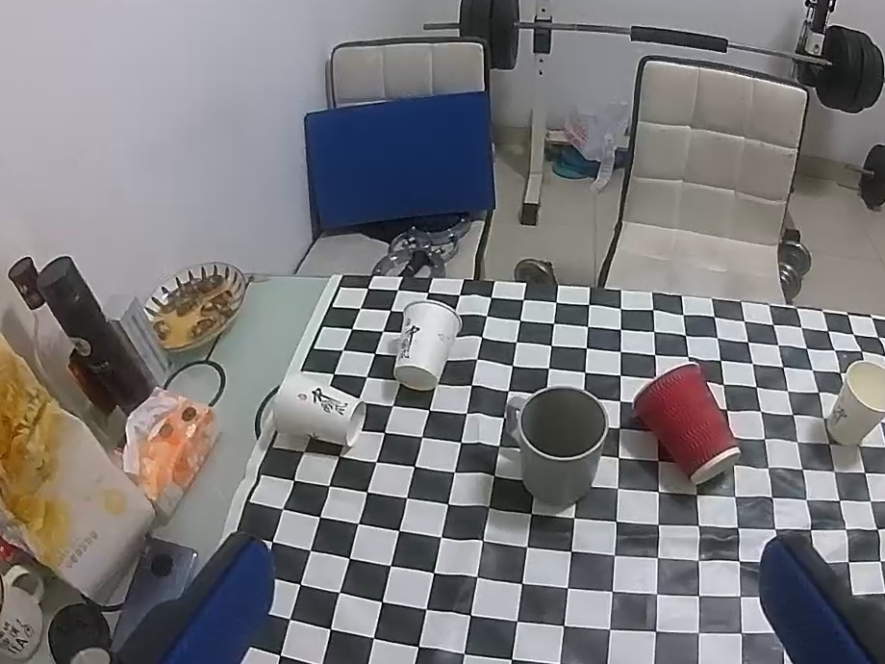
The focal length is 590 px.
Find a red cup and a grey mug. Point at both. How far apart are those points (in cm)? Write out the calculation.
Red cup: pixel (677, 403), depth: about 59.3 cm
Grey mug: pixel (559, 425), depth: about 58.8 cm
Offset across the image: about 12.5 cm
Depth offset = 59.3 - 58.8 = 0.5 cm
Distance = sqrt(offset across the image^2 + depth offset^2) = sqrt(12.5^2 + 0.5^2) = 12.5 cm
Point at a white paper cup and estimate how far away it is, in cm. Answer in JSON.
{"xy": [870, 391], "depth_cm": 58.4}
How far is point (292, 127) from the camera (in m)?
1.184
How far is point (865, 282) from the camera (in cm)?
193.1
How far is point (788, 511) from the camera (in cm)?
58.4
